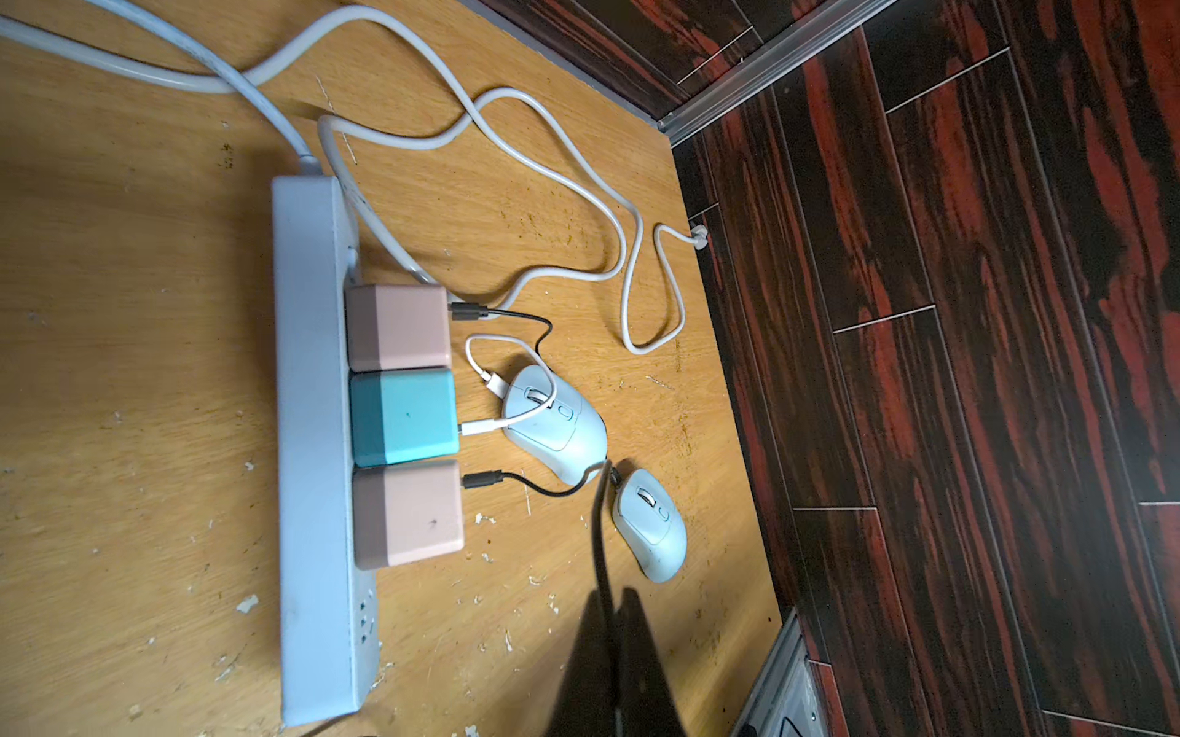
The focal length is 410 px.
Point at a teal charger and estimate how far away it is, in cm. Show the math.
Location: (403, 403)
Edge pixels: (400, 370), (407, 460)
Apparent span = √((407 − 400)² + (460 − 370)²) = 90 px
Actual span ≈ 3.8 cm
Distance = focal length × actual span ÷ apparent span = 410 × 3.8 ÷ 90 = 17.3 cm
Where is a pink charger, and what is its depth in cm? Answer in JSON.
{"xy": [407, 500], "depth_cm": 18.2}
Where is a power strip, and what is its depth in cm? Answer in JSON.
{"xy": [329, 592], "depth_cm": 16.6}
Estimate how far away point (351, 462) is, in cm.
17.8
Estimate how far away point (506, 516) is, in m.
0.293
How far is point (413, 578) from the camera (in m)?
0.237
